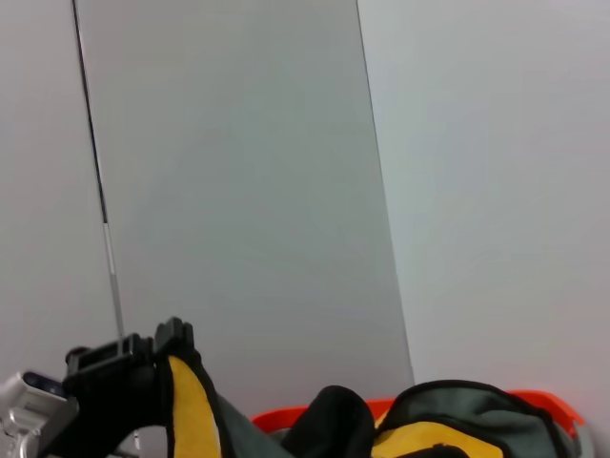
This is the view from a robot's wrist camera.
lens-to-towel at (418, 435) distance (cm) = 63.6
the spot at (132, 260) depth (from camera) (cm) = 71.6
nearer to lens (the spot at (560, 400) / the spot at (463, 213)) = spot at (560, 400)
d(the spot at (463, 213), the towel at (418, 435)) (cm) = 26.8
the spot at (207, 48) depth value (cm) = 76.7
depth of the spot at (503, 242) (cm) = 66.7
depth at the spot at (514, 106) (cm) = 63.6
